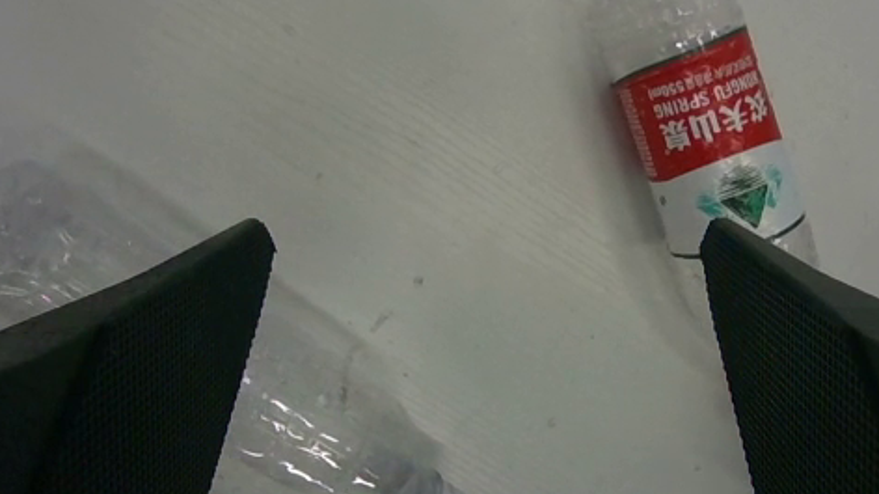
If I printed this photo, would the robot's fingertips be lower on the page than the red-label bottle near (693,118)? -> Yep.
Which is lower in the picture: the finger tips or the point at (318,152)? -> The finger tips.
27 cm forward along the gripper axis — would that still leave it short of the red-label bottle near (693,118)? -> Nope.
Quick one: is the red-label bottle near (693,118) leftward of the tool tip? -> Nope.
